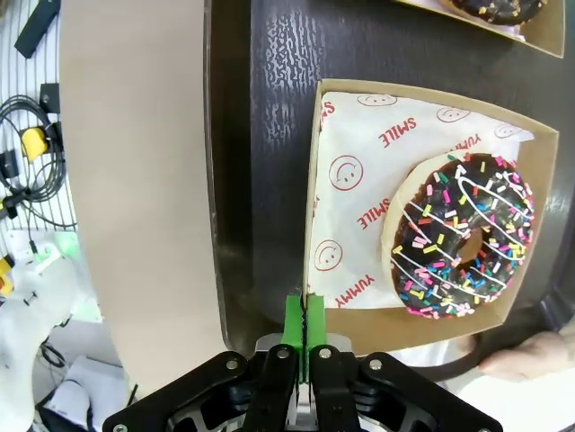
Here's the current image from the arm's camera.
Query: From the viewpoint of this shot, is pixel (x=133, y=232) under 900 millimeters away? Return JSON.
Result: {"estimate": true}
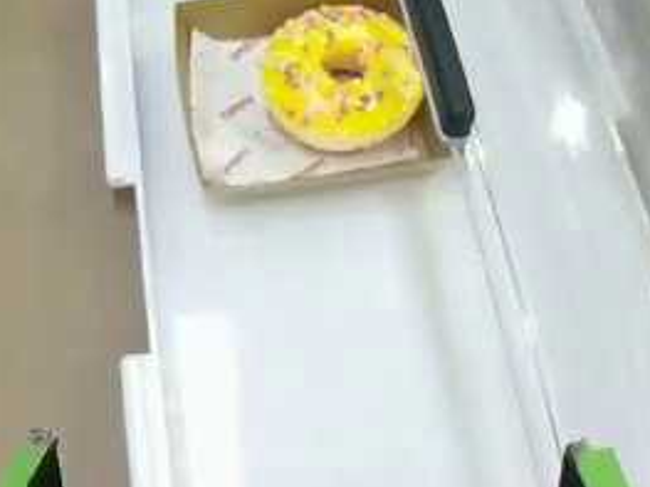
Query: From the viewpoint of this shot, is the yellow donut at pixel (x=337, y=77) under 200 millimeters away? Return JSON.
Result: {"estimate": false}
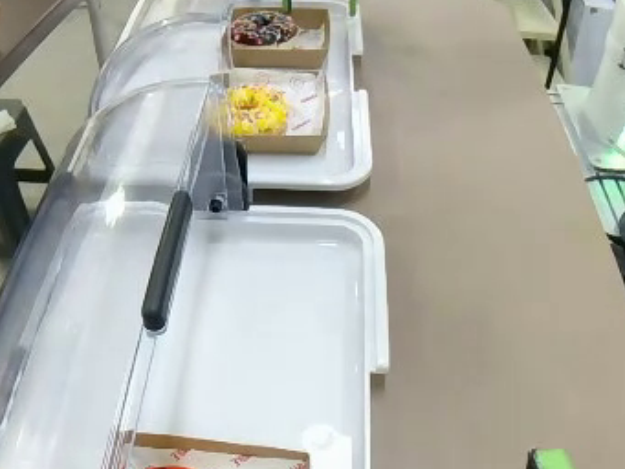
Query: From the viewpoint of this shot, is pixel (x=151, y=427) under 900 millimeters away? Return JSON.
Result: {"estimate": true}
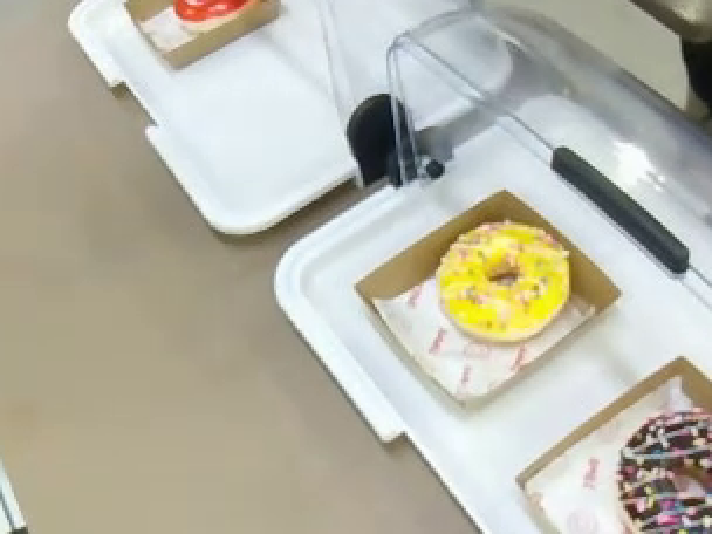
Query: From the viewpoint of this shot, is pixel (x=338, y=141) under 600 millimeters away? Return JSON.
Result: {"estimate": false}
